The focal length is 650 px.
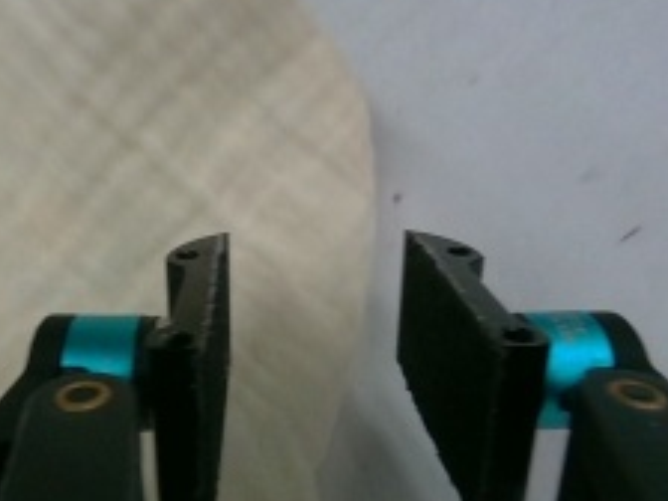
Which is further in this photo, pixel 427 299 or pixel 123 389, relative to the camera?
pixel 427 299

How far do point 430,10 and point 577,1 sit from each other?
0.109 feet

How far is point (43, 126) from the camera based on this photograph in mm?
166

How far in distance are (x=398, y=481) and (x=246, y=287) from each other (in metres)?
0.044

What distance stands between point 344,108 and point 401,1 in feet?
0.129

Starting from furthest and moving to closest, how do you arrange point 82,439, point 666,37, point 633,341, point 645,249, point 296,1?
point 296,1
point 666,37
point 645,249
point 633,341
point 82,439

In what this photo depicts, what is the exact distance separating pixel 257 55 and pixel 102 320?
0.348 feet

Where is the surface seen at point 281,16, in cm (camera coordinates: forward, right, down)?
(17.2, -1.4, -6.2)

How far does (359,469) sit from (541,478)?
3.2 centimetres

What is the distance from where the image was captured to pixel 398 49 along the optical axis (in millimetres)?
163

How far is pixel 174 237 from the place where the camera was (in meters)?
0.137

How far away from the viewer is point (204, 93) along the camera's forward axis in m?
0.162

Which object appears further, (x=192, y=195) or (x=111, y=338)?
(x=192, y=195)

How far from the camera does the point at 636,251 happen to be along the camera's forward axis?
12.9 cm

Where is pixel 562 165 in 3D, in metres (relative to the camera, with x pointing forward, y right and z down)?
(0.140, 0.046, -0.017)

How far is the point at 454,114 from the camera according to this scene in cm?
15.1

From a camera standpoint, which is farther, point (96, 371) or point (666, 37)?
point (666, 37)

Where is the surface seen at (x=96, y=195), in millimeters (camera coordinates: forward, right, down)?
(152, -58, -13)

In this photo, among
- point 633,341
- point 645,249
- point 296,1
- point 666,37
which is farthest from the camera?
point 296,1

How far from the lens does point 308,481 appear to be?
4.27 inches

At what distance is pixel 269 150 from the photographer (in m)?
0.148

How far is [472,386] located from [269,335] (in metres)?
0.045

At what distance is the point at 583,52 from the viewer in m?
0.154
